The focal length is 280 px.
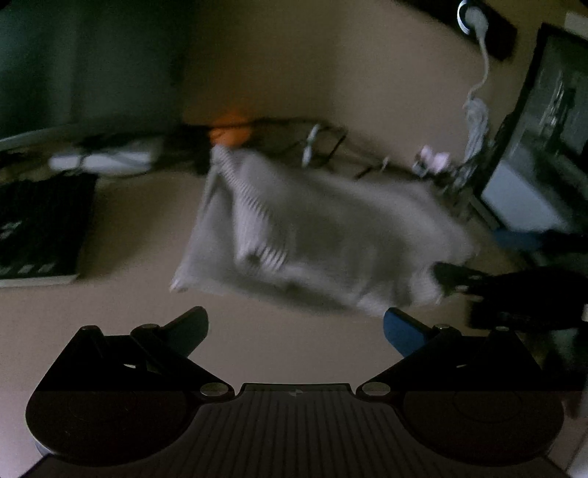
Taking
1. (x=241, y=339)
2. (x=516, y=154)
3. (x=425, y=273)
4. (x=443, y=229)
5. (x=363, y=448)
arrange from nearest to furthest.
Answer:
(x=363, y=448) → (x=241, y=339) → (x=425, y=273) → (x=443, y=229) → (x=516, y=154)

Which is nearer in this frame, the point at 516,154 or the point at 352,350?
the point at 352,350

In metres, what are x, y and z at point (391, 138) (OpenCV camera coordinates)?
(0.163, -0.177, 0.418)

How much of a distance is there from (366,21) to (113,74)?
0.323m

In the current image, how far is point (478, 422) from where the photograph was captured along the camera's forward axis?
0.041 m

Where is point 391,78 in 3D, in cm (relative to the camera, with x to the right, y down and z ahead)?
(14.7, -25.0, 34.5)

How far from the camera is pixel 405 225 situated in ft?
0.969

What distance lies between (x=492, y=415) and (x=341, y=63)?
0.408m

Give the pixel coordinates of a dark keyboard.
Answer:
[40,228]

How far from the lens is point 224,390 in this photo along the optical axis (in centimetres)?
6.1

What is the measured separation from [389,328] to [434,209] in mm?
245

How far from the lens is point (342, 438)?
0.044 metres

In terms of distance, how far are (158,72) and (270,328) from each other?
244mm

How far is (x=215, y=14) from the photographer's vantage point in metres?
0.249

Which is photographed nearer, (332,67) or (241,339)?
(241,339)

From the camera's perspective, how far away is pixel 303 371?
0.186 metres

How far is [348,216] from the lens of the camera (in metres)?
0.261

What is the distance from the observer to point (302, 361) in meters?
0.192
